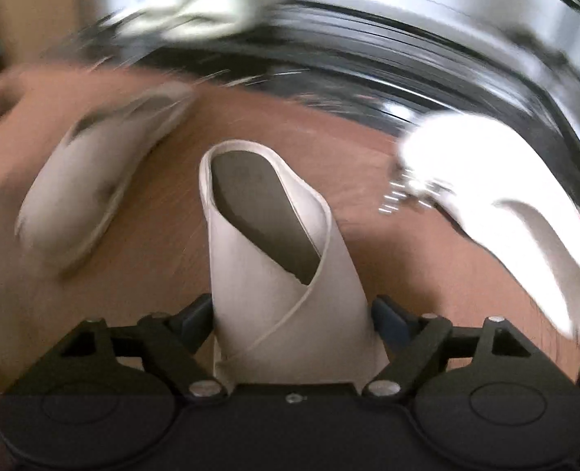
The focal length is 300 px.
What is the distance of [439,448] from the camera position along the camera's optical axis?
0.038 metres

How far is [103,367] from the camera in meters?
0.056

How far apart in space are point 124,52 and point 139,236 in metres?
0.436

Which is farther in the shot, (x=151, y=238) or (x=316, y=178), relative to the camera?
(x=316, y=178)

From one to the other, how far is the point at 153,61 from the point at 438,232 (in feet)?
1.513

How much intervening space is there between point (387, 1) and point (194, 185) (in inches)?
43.85

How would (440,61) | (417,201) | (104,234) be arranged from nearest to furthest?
(104,234), (417,201), (440,61)

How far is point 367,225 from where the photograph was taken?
0.229 meters

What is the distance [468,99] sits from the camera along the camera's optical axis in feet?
1.263

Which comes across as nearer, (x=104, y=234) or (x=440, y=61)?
(x=104, y=234)

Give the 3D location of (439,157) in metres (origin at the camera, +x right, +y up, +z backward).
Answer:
(0.104, 0.054, -0.190)

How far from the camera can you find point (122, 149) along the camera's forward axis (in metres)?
0.217

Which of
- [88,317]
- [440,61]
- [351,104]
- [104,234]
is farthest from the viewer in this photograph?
[440,61]

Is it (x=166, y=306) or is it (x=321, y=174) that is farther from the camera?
(x=321, y=174)

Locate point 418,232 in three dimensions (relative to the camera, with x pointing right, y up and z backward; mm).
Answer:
(102, 2, -227)

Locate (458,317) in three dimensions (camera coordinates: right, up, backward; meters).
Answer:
(0.119, -0.059, -0.187)

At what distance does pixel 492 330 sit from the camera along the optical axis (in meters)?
0.072

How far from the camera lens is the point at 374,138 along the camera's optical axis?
0.958ft

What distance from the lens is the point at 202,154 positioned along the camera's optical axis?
10.41 inches

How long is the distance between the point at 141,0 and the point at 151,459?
1.004m

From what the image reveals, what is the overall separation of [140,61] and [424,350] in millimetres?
529

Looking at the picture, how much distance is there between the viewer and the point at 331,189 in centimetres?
24.8

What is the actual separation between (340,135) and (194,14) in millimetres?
314
